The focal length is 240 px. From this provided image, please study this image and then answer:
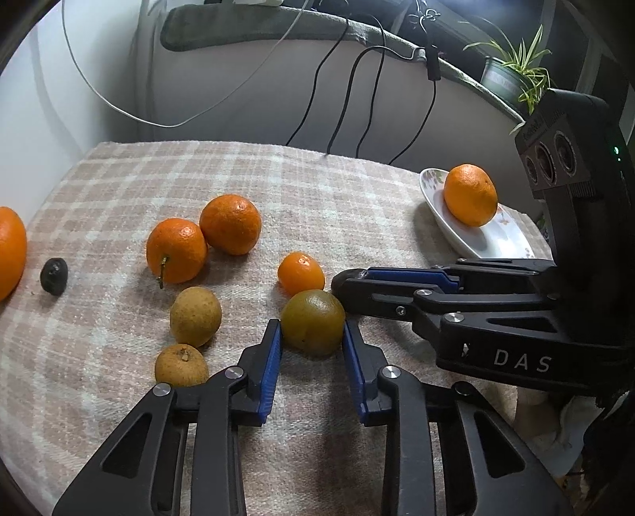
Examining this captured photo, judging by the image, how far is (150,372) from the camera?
0.09 meters

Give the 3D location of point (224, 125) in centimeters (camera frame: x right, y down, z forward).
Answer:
(-15.1, -23.6, 34.8)

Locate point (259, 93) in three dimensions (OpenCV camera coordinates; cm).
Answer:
(-8.5, -27.3, 31.4)

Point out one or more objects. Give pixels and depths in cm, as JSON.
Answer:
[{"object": "greenish-brown citrus", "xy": [313, 322], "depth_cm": 10.7}]

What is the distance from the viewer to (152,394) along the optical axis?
60mm

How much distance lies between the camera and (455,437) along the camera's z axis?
0.05 m

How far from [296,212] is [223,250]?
0.234 ft

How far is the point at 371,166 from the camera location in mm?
282

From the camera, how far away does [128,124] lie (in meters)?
0.28

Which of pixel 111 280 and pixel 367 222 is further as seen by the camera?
pixel 367 222

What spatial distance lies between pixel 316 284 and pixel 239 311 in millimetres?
45

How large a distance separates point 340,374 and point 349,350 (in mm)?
30

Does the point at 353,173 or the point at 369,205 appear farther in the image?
the point at 353,173

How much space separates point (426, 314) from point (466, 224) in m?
0.21

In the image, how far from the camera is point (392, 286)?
0.361 ft

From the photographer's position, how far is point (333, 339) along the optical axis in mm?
110

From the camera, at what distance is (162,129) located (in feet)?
1.07

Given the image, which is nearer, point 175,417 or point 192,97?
point 175,417
